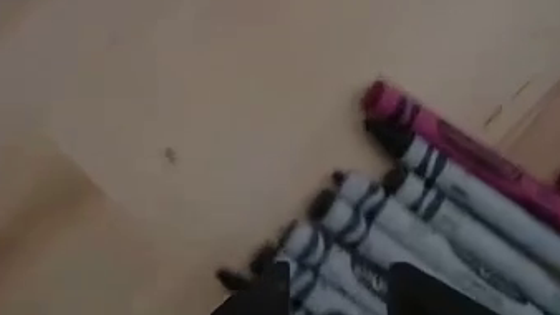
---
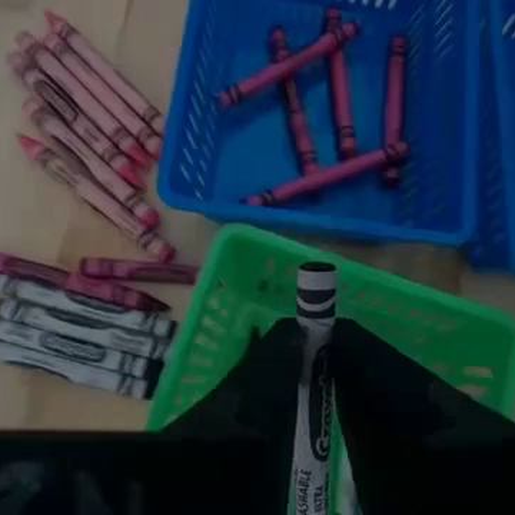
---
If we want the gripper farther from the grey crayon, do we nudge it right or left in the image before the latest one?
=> left
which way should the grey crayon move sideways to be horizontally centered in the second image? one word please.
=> right
